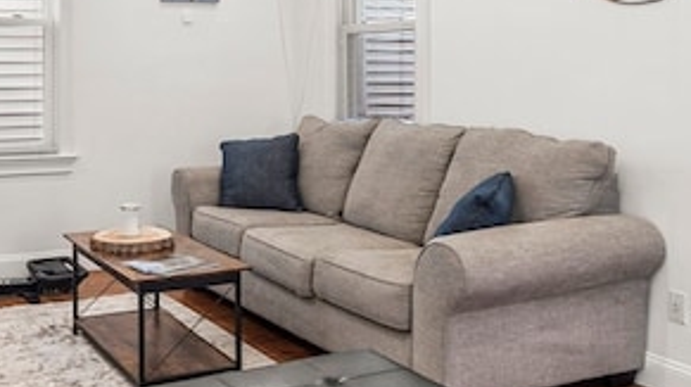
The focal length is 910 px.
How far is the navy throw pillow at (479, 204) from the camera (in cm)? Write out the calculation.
Endpoints: (434, 231), (514, 217)
Real size: about 30.5 cm
Size in pixels = sqrt((514 - 434)^2 + (231 - 217)^2) = 81 px
Depth = focal length * real size / size in pixels = 910 * 30.5 / 81 = 342.7 cm
